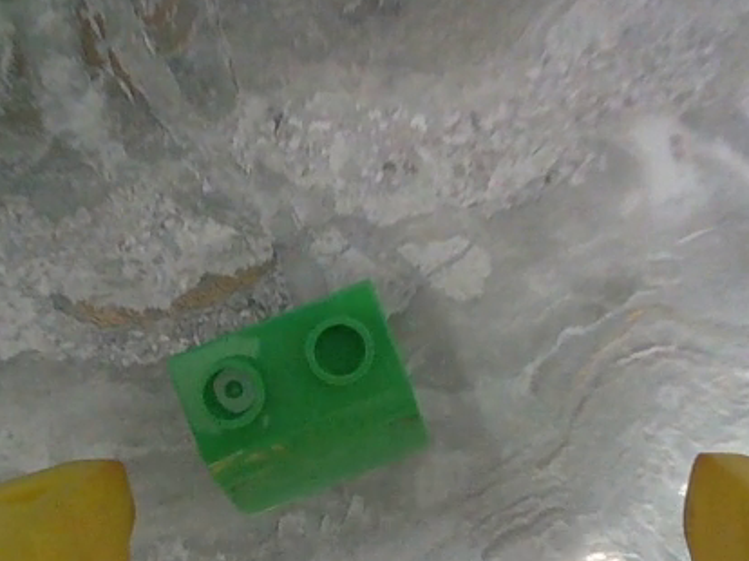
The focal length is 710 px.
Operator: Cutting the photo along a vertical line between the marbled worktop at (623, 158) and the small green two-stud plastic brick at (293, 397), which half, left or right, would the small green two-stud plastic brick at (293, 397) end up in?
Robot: left
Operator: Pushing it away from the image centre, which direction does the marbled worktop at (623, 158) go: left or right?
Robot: right
